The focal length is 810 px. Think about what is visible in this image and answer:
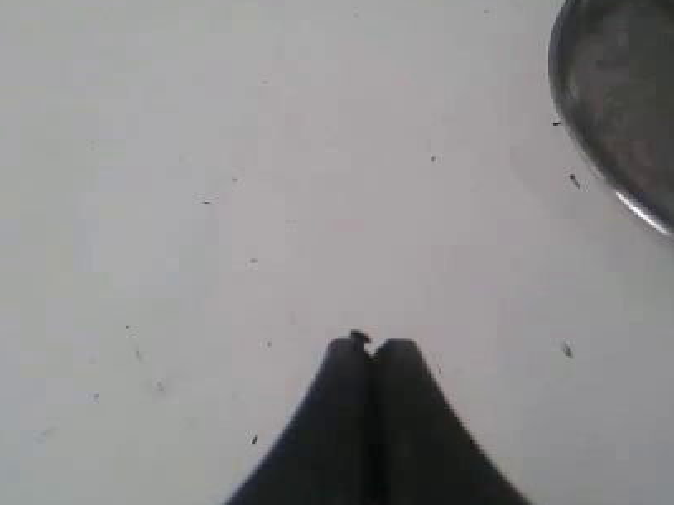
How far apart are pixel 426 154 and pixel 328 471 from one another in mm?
251

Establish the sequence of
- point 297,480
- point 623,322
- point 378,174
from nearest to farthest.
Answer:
point 297,480 < point 623,322 < point 378,174

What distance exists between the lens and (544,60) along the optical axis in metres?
0.36

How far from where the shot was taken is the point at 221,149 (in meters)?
0.34

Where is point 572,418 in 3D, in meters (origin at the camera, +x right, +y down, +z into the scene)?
(0.068, 0.048, 0.240)

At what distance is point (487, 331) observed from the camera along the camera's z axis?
0.26m

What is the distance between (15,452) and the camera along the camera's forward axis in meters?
0.25

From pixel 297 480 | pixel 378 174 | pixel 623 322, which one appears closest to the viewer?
pixel 297 480

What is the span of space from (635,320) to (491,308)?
4.5cm

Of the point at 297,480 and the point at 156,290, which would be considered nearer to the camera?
the point at 297,480

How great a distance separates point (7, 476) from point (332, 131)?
0.17 meters

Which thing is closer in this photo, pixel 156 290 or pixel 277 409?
pixel 277 409

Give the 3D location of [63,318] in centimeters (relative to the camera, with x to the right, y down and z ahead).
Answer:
(-9.3, 2.2, 28.7)

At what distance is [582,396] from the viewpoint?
24.5cm

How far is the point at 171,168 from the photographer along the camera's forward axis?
13.20 inches

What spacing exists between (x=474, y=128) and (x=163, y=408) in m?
0.17

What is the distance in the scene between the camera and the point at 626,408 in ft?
0.79

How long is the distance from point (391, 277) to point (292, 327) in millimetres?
38

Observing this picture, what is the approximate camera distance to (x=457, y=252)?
0.943 ft

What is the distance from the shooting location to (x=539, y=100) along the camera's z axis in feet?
1.11

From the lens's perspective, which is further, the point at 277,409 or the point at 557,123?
the point at 557,123

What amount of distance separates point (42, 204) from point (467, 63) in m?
0.19

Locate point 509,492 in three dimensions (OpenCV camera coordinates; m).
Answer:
(0.017, 0.023, 0.081)
